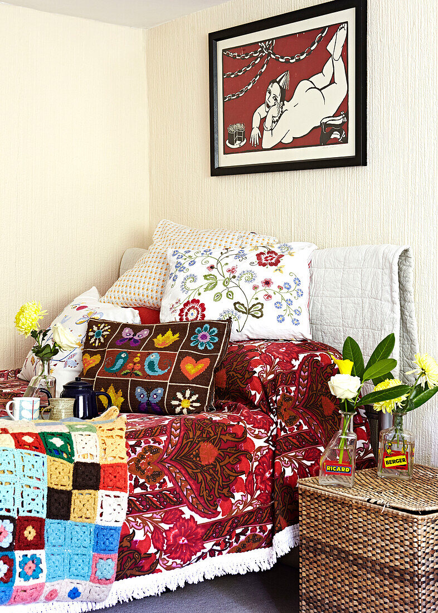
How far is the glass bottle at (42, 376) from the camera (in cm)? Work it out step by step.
Edge pixels: (50, 357), (50, 395)
Real span ≈ 11.1 cm
Span in pixels = 395 - 357 = 38 px
Focal length ≈ 680 px
Depth = focal length * real span / span in pixels = 680 * 11.1 / 38 = 198.6 cm
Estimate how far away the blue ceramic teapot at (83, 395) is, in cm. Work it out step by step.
Edge pixels: (72, 380), (97, 416)
Real span ≈ 12.2 cm
Span in pixels = sqrt((97 - 72)^2 + (416 - 380)^2) = 44 px
Depth = focal length * real span / span in pixels = 680 * 12.2 / 44 = 188.5 cm
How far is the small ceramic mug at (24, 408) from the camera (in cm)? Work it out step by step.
Edge pixels: (5, 408), (39, 408)
Real span ≈ 9.2 cm
Span in pixels = 39 - 5 = 34 px
Depth = focal length * real span / span in pixels = 680 * 9.2 / 34 = 184.0 cm
